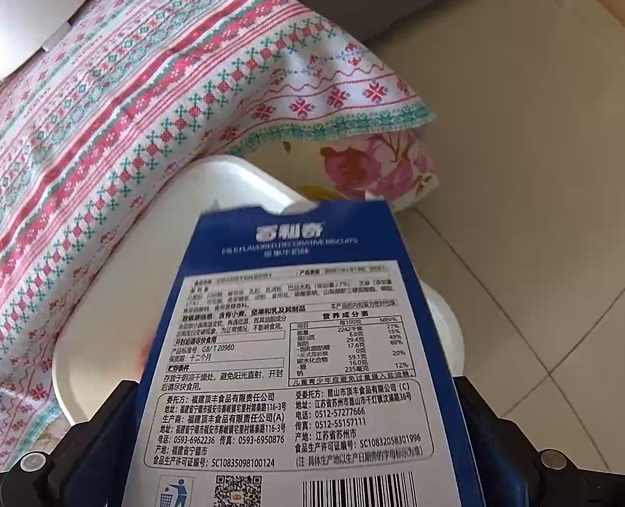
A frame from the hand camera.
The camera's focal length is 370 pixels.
Query: Can you measure the blue biscuit box at <295, 387> to the point at <371, 474>?
(a) 19.4 cm
(b) 5.1 cm
(c) 10.0 cm
(d) 2.6 cm
Result: d
Query: How far is the point at <501, 200> away from the point at <565, 378>?
(a) 52.7 cm
(b) 24.3 cm
(c) 35.8 cm
Result: b
Query: How far would I have to move to get from the point at <409, 55> to the point at <600, 246> in a straight line?
(a) 41.0 cm
(b) 5.0 cm
(c) 20.4 cm
(d) 10.1 cm
Result: a
Query: how far is the point at <432, 465> from the point at <97, 483> in real life
(a) 3.1 cm
(b) 14.1 cm
(c) 1.5 cm
(d) 6.7 cm
Result: d
Query: Judging by depth only, is the point at <501, 200> nearer to the viewer than the blue biscuit box at <295, 387>?
(a) No
(b) Yes
Result: a
Query: Between the point at <371, 474> and the point at <565, 378>, which is further from where the shot was taken?
(a) the point at <565, 378>
(b) the point at <371, 474>
Result: a
Query: Figure out whether the point at <432, 465> or the point at <600, 246> is nearer the camera.
(a) the point at <600, 246>
(b) the point at <432, 465>
Result: b
Query: distance camera the point at <409, 55>
(a) 107.8 cm
(b) 54.5 cm
(c) 27.6 cm
(d) 14.0 cm
Result: b
